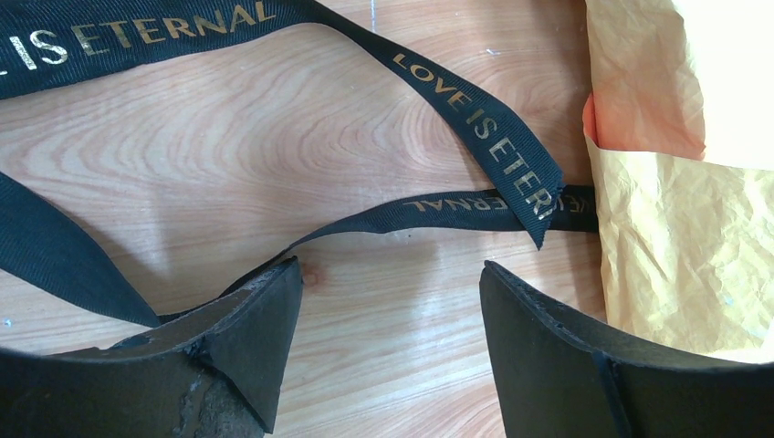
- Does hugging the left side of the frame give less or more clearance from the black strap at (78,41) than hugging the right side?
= less
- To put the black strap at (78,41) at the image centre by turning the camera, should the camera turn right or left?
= left
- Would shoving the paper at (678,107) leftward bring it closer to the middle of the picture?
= yes
